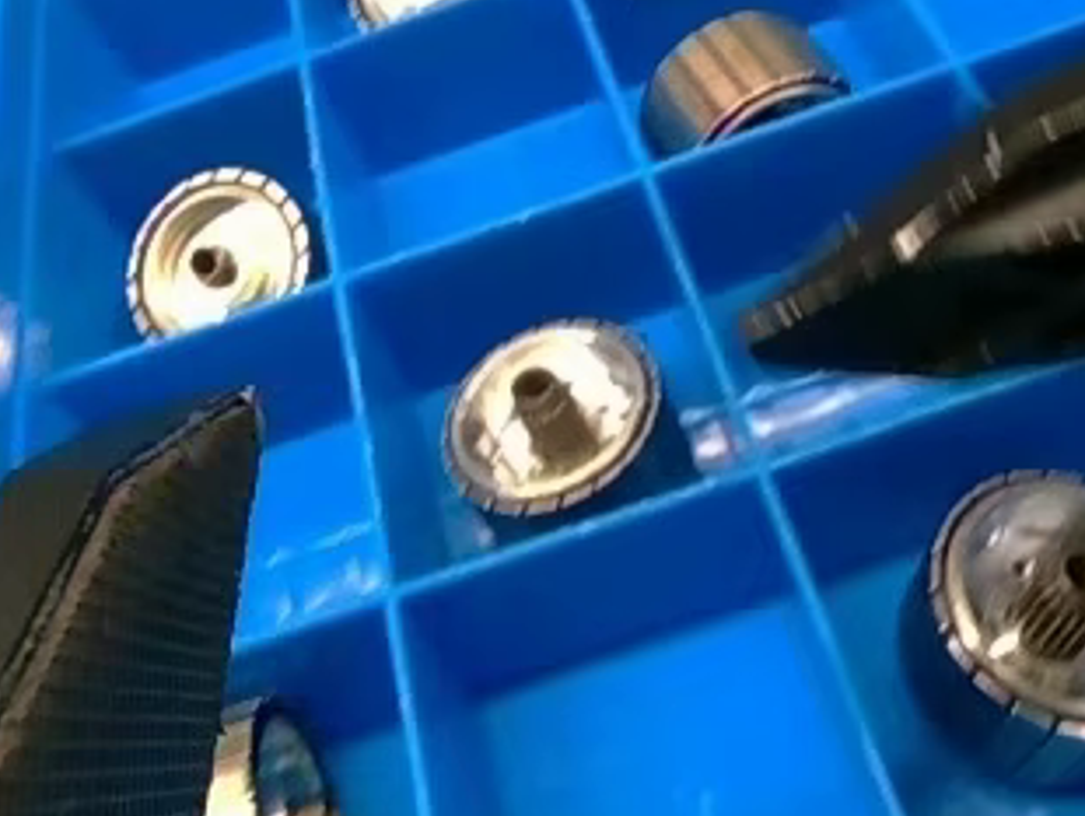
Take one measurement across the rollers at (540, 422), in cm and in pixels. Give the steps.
Real span ≈ 3.4 cm
Edge pixels: (450, 468), (650, 368)
Apparent span = sqrt((650 - 450)^2 + (468 - 368)^2) = 224 px
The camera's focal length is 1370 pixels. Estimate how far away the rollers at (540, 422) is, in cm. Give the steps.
Depth = focal length * real span / apparent span = 1370 * 3.4 / 224 = 20.8 cm
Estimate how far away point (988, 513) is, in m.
0.18
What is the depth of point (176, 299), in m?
0.24
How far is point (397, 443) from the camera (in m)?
0.21
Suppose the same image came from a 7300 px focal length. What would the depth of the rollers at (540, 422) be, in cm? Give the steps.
Depth = focal length * real span / apparent span = 7300 * 3.4 / 224 = 110.8 cm
